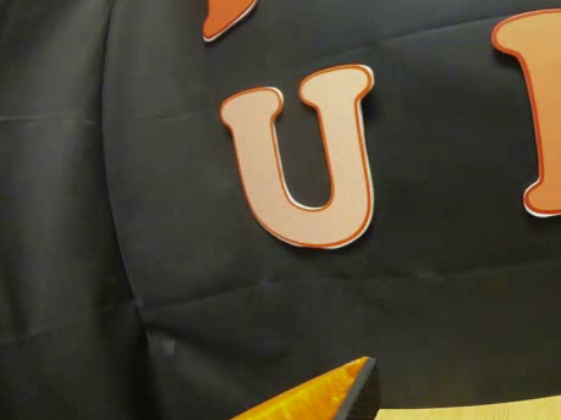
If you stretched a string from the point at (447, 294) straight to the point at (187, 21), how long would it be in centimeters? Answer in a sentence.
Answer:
distance from the point at (447, 294) to the point at (187, 21) is roughly 75 centimetres
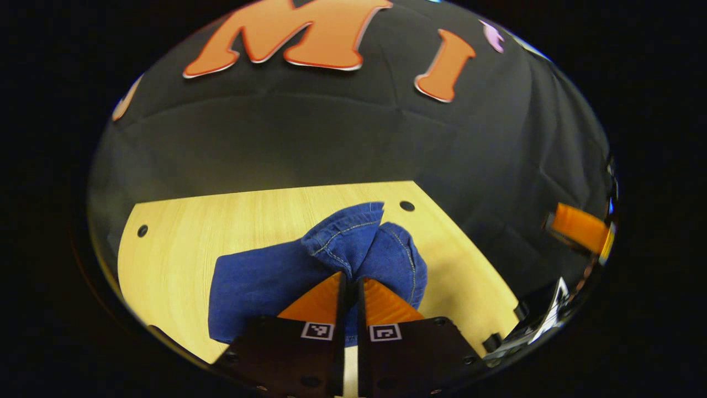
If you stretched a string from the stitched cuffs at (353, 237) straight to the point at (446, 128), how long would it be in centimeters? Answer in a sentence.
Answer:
distance from the stitched cuffs at (353, 237) to the point at (446, 128) is roughly 47 centimetres
